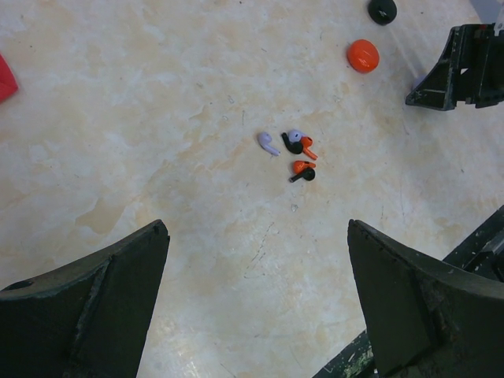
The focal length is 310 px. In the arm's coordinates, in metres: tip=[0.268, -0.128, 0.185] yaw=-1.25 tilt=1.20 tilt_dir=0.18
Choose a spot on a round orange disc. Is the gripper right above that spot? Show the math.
Round orange disc: pixel (363, 55)
Going straight down, the gripper lands at: (202, 258)
Error right in the picture ≈ 0.206 m
Error up in the picture ≈ 0.284 m
Picture right, in the arm's axes = (cos(yaw), sin(yaw)) = (cos(-1.25), sin(-1.25)) = (0.315, -0.949)
Picture up, in the arm's axes = (-sin(yaw), cos(yaw)) = (0.949, 0.315)
Move = error right × picture right + error up × picture up = 0.206 × (0.315, -0.949) + 0.284 × (0.949, 0.315) = (0.334, -0.106) m
Target = tip + move = (0.268, -0.128) + (0.334, -0.106) = (0.602, -0.234) m
Distance to move = √(0.334² + (-0.106)²) = 0.350 m
Lined up (within 0.02 m)? 0.350 ≥ 0.02, so no
